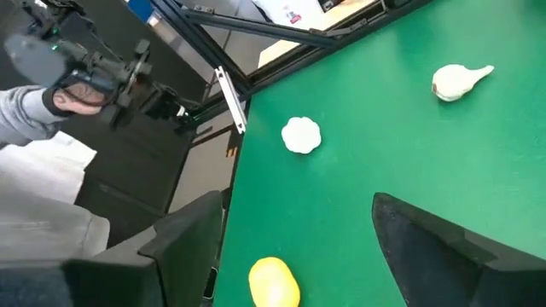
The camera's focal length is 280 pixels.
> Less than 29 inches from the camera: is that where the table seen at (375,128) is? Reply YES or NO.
YES
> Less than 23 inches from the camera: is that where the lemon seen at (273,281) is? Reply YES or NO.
YES
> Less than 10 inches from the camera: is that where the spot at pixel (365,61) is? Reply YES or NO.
NO
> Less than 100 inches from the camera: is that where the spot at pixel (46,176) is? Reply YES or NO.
YES
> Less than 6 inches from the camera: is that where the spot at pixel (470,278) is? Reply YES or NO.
YES
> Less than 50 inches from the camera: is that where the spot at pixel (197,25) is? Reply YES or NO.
YES
